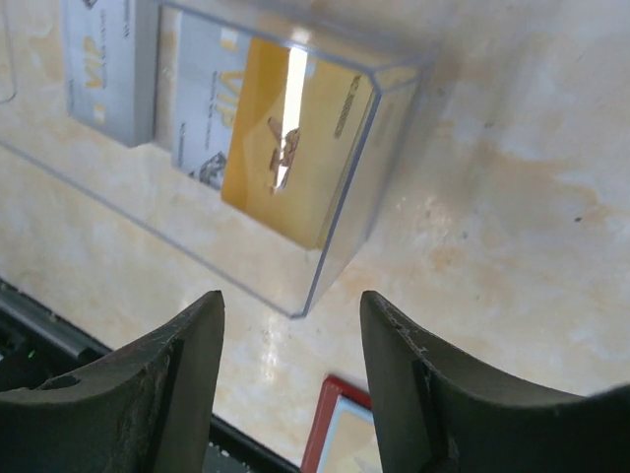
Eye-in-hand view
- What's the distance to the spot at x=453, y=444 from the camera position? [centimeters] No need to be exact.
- 6cm
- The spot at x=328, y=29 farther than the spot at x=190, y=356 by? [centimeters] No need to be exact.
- 8cm
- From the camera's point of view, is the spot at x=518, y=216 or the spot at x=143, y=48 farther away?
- the spot at x=143, y=48
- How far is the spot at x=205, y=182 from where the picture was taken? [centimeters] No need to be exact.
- 22cm
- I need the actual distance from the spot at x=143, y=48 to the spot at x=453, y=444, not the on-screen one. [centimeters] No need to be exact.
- 22cm
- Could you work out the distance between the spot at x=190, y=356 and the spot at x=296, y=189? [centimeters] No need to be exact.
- 10cm
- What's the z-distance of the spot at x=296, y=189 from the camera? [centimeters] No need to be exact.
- 19cm
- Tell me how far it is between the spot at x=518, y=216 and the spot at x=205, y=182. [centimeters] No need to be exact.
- 15cm
